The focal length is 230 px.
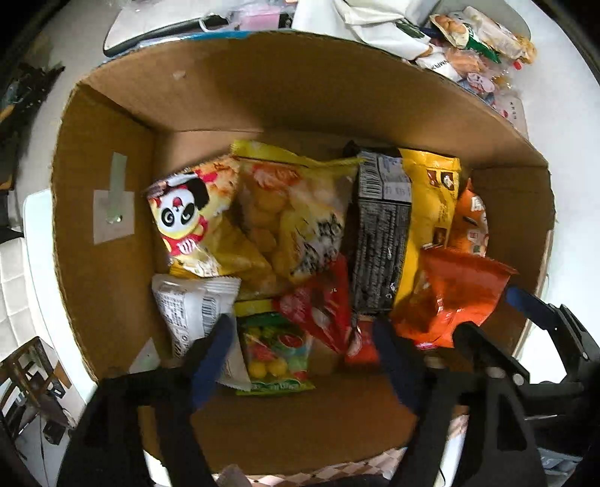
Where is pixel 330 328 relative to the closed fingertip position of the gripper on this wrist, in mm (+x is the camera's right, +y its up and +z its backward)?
(19, -13, -11)

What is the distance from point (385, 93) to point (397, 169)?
0.071 metres

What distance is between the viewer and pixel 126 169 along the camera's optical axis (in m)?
0.103

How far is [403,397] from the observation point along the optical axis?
67 millimetres

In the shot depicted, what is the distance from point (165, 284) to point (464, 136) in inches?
9.49

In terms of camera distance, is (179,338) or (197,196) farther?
(179,338)

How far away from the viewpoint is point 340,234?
13.5cm

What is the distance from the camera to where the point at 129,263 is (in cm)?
11.9

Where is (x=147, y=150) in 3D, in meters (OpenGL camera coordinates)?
(-0.108, 0.073, -0.122)

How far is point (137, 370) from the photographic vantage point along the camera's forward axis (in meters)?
0.112

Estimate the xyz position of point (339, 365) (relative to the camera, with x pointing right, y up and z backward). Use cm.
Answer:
(3.8, -11.2, -21.3)

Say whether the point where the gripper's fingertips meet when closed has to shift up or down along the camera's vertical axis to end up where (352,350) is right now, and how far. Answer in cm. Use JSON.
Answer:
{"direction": "down", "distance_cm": 5.1}

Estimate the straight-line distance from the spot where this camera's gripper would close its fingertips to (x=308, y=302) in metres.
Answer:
0.015

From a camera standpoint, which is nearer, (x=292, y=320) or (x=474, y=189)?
(x=292, y=320)

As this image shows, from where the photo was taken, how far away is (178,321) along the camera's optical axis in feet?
0.465

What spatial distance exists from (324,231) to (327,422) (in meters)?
0.160

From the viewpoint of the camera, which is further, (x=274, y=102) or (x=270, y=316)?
(x=270, y=316)

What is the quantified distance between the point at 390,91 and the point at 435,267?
4.70 inches

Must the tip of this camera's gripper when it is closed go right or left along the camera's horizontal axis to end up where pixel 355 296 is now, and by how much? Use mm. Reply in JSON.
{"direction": "right", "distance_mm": 40}

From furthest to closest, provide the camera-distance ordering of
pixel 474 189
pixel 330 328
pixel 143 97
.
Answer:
1. pixel 474 189
2. pixel 330 328
3. pixel 143 97

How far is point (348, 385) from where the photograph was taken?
204mm

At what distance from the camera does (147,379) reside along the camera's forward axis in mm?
61

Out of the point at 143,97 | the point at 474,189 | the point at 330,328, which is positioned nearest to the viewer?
the point at 143,97

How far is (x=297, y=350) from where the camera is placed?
0.171 m

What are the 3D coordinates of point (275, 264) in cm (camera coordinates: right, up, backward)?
(-1.7, -0.6, -14.6)

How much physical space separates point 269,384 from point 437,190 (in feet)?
0.677

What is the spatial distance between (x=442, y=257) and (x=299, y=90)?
0.460 ft
